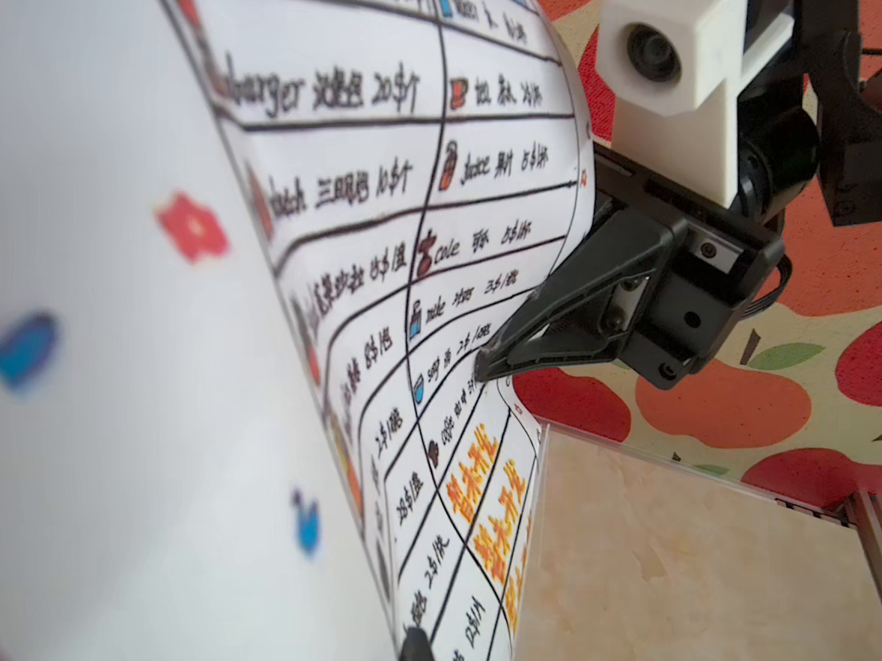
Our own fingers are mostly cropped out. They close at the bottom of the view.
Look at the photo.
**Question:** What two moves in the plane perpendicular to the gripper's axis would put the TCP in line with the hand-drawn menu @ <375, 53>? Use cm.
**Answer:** 0.4 cm to the left and 9.4 cm up.

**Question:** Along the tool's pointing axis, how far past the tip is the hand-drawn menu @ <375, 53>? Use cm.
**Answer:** About 3.3 cm.

